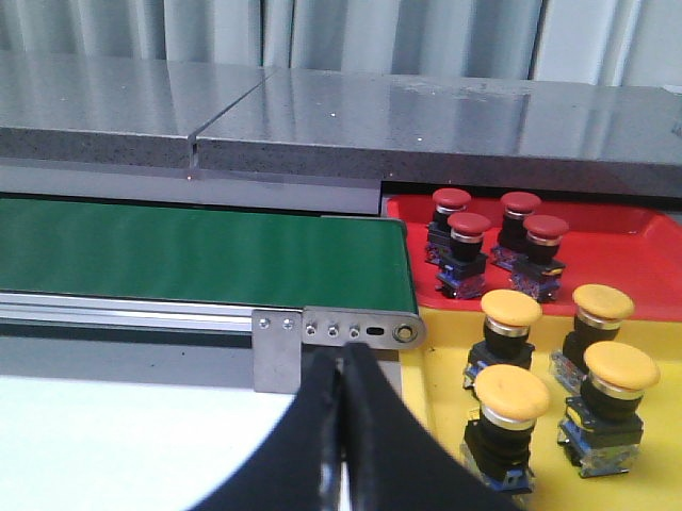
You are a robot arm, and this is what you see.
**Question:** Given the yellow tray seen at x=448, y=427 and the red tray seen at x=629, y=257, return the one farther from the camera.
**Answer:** the red tray

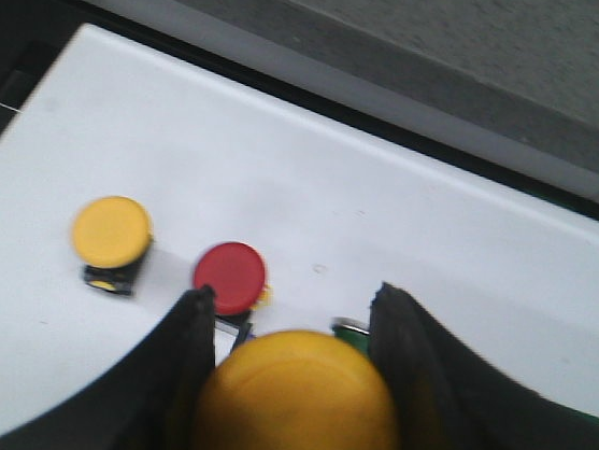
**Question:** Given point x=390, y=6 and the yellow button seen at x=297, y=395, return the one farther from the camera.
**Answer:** point x=390, y=6

